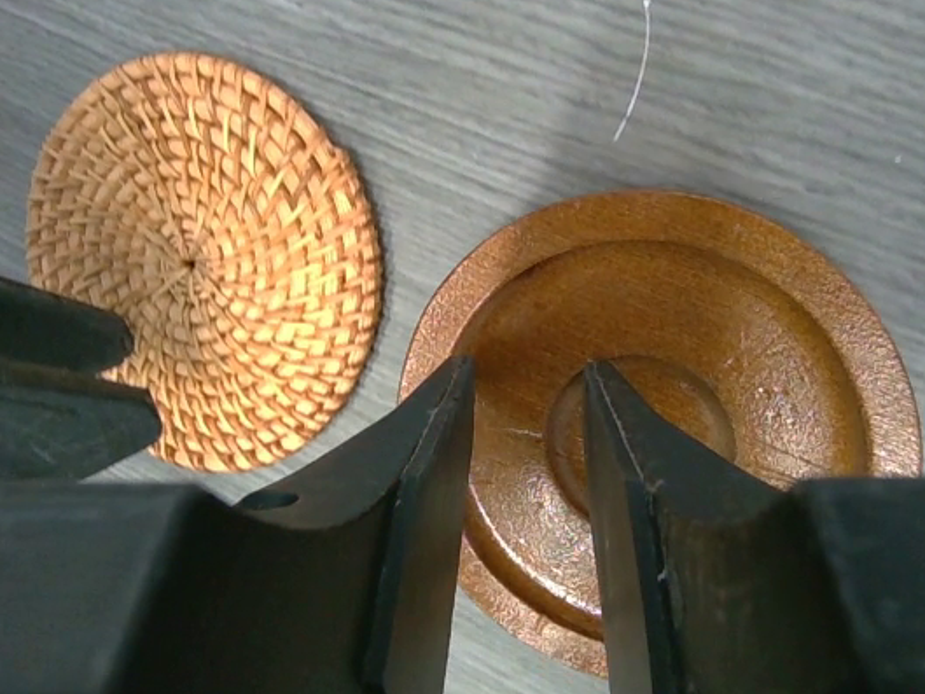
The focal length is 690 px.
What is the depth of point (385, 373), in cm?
16.9
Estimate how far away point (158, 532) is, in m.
0.033
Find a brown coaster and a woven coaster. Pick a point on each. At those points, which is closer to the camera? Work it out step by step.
Brown coaster: at (733, 326), depth ≈ 13.9 cm
Woven coaster: at (198, 210), depth ≈ 17.0 cm
Comparison: 13.9 < 17.0
Closer to the camera: brown coaster
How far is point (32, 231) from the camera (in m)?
0.186
